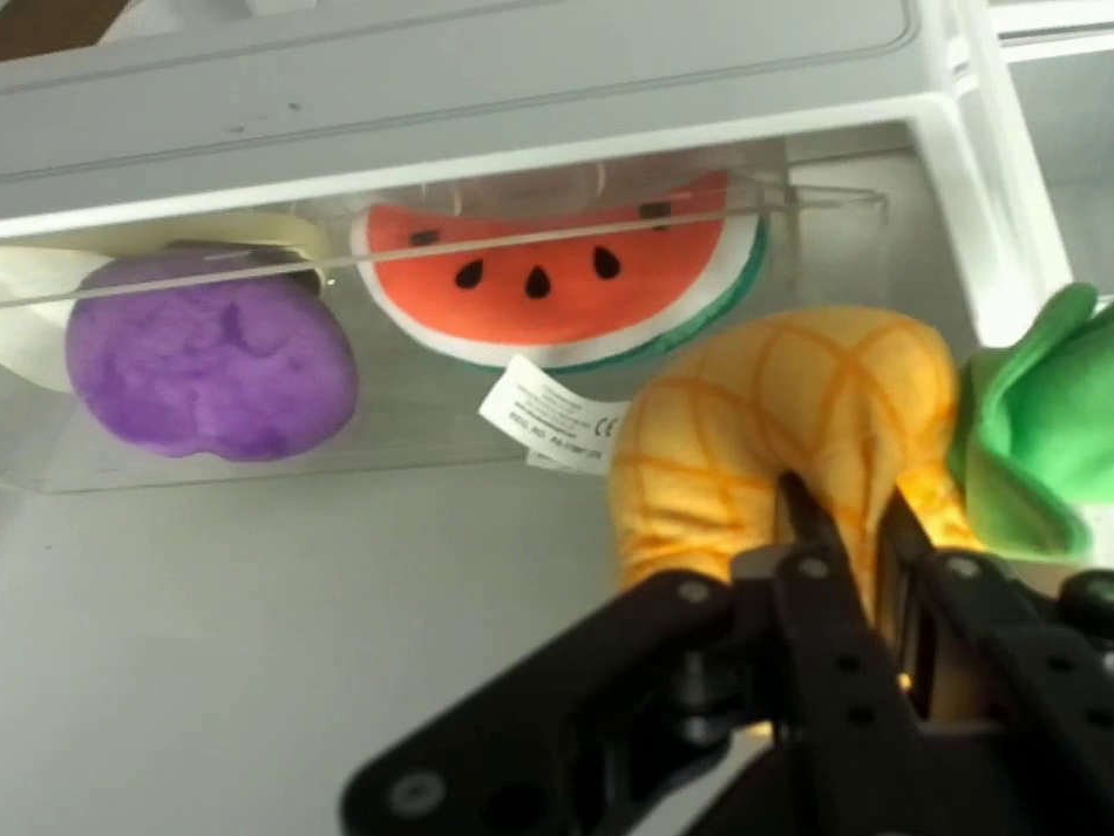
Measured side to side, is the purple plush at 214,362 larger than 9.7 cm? no
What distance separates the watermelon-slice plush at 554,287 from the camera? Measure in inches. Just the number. 10.7
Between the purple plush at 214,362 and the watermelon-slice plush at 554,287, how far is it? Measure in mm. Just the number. 105
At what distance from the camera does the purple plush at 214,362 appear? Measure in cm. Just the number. 26.0
